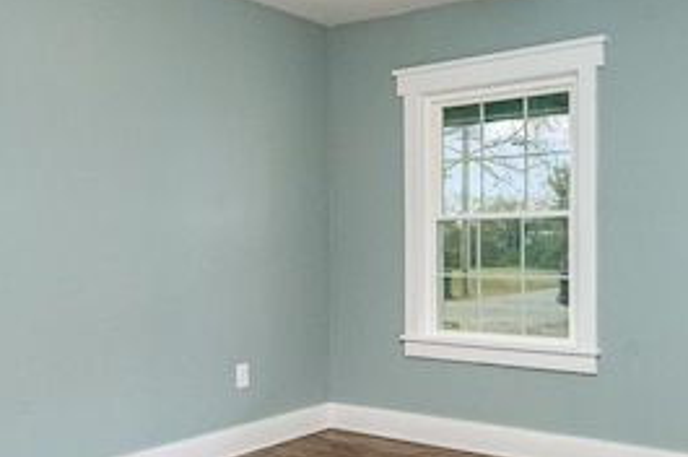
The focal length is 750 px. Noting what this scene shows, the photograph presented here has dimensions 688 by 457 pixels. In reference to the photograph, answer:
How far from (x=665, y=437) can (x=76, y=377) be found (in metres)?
2.71

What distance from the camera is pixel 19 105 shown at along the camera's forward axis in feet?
10.8

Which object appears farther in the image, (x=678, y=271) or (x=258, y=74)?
(x=258, y=74)

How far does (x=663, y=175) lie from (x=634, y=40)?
0.67 meters

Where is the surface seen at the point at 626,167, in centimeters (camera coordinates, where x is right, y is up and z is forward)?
(139, 29, 357)

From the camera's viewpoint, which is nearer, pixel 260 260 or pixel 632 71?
pixel 632 71

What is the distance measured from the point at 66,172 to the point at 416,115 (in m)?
1.96

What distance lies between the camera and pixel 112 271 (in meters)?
3.61

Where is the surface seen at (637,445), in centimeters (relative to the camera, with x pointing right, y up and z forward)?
(141, -104, 348)

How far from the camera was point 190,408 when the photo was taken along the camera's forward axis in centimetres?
391

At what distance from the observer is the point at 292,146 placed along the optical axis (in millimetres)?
4541

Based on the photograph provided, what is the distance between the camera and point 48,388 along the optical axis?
3.35 metres

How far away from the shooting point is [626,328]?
11.6 feet

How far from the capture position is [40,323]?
333cm

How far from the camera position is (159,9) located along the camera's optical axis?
383 centimetres

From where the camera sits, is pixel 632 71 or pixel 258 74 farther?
pixel 258 74

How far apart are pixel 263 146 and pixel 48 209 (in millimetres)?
1338

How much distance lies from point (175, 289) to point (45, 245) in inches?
28.1

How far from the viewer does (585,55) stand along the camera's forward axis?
3.69 meters

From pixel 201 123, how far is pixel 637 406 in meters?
2.61

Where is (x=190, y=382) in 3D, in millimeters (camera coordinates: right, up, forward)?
(-764, -792, 3917)
